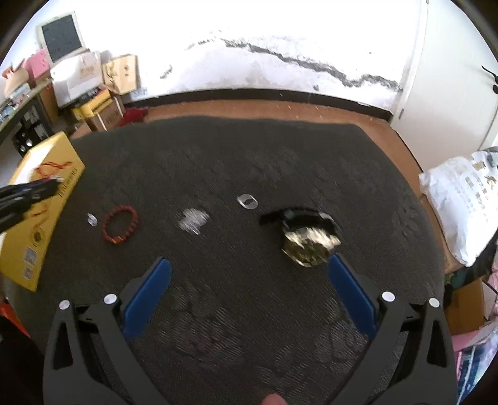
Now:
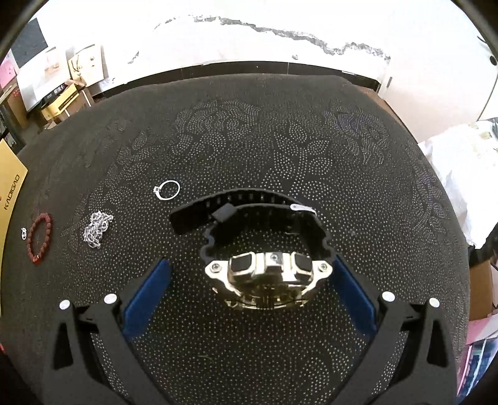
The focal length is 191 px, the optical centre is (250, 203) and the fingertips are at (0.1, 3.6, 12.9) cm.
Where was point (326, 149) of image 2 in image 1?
[340, 184]
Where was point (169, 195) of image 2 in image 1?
[251, 206]
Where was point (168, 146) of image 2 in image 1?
[243, 174]
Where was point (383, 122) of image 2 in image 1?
[382, 166]
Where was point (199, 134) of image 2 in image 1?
[262, 168]
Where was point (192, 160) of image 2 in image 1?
[262, 185]
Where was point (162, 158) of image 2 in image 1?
[240, 181]
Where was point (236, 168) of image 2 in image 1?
[289, 193]
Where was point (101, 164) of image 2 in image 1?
[185, 176]
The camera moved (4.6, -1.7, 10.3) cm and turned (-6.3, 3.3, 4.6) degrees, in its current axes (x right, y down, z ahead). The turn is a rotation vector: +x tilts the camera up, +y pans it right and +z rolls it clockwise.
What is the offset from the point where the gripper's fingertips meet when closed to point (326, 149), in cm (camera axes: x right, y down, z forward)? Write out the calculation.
Same point in image 1: (340, 184)
Lens distortion: small
Without the rotation = (340, 184) rotated by (6.3, -3.3, -4.6) degrees = (326, 156)
Parallax in y = 156 - 149 = 7 px, too small to triangulate
Depth by eye ~ 15.7 cm
Right of the camera ~ 6.8 cm
Down from the camera ~ -4.9 cm
Offset = (right, down, depth) - fingertips = (6.8, -4.9, 15.7) - (0.1, 3.6, 12.9) = (6.7, -8.5, 2.8) cm
Between the fingers? no
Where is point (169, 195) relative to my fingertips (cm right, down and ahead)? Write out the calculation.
Same point in image 1: (251, 206)
Lens distortion: too large to triangulate
Depth by eye ~ 13.4 cm
Right of the camera ~ -6.1 cm
Down from the camera ~ -0.6 cm
Offset = (right, down, depth) - fingertips = (-6.1, -0.6, 13.4) - (0.1, 3.6, 12.9) = (-6.2, -4.2, 0.5) cm
Between the fingers? no
